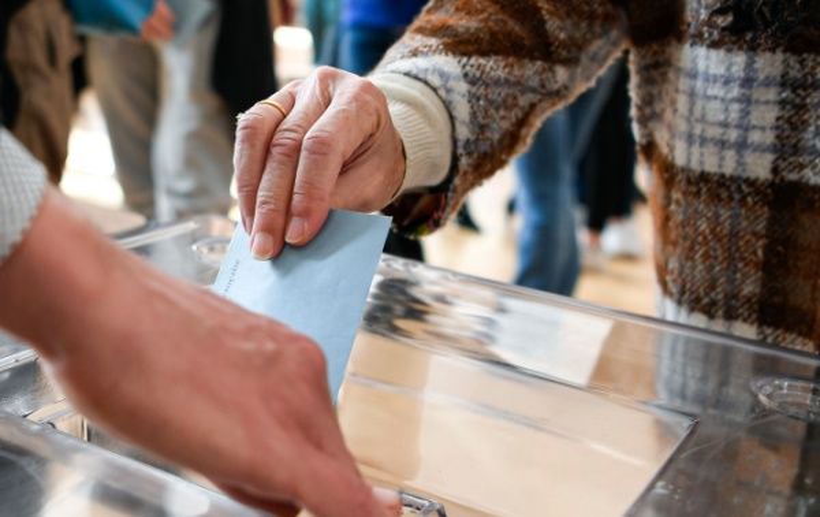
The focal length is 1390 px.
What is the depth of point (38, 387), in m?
0.75
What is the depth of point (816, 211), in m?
0.84
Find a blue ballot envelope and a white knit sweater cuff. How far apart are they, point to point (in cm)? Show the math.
Blue ballot envelope: pixel (312, 283), depth ≈ 72.7 cm
White knit sweater cuff: pixel (418, 129), depth ≈ 83.6 cm
Gap in the image plane ≈ 10.7 cm
Depth gap = 83.6 − 72.7 = 10.9 cm
Straight-line distance = √(gap in the image plane² + depth gap²) = √(10.7² + 10.9²) = 15.3 cm
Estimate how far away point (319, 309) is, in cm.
71.6
